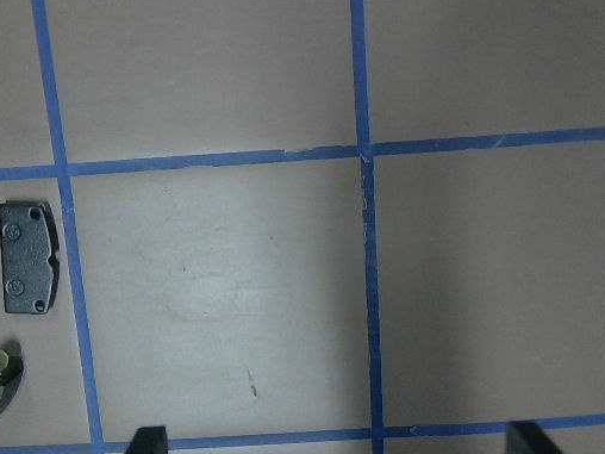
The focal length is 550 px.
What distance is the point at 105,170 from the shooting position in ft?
1.43

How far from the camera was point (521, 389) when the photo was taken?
46.7 centimetres

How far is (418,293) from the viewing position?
0.45m

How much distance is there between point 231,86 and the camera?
0.43 m

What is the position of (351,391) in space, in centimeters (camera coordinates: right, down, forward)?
(4.2, 13.9, 46.6)

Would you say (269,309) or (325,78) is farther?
(269,309)

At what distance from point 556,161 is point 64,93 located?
386 mm

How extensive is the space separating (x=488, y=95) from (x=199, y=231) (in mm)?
249

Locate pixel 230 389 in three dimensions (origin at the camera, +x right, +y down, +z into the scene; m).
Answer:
(-0.061, 0.137, 0.464)

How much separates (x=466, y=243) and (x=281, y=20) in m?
0.23

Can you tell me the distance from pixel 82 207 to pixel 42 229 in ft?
0.12

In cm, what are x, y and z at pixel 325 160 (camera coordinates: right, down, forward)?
(1.8, -5.2, 43.6)

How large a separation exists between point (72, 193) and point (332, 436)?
0.30 meters

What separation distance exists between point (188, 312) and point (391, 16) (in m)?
0.28

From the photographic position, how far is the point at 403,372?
0.46m

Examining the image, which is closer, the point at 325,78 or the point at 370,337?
the point at 325,78

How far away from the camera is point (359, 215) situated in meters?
0.44

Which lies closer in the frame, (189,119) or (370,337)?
(189,119)

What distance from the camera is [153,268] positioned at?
44.7 centimetres

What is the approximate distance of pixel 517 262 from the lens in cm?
45.0

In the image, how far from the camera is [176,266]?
17.61 inches
